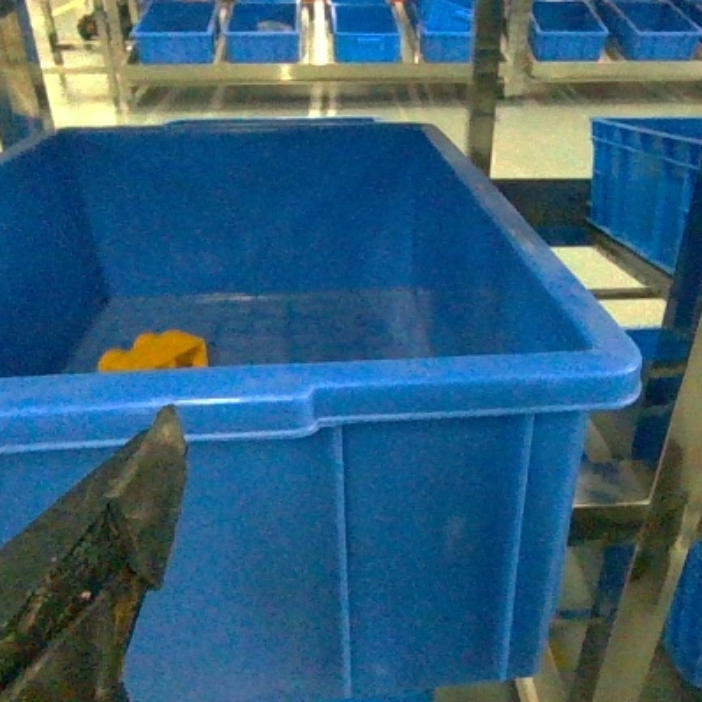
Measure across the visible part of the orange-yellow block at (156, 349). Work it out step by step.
Actual span: about 7.6 cm
Edge pixels: (103, 354), (207, 346)
Span in pixels = sqrt((207 - 103)^2 + (354 - 346)^2) = 104 px
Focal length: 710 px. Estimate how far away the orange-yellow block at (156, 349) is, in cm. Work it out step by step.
Depth = focal length * actual span / span in pixels = 710 * 7.6 / 104 = 51.9 cm
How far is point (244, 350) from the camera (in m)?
0.611
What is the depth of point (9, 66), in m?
0.926
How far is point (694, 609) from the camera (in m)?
0.758
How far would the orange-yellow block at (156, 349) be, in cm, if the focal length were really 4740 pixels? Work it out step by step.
Depth = focal length * actual span / span in pixels = 4740 * 7.6 / 104 = 346.4 cm
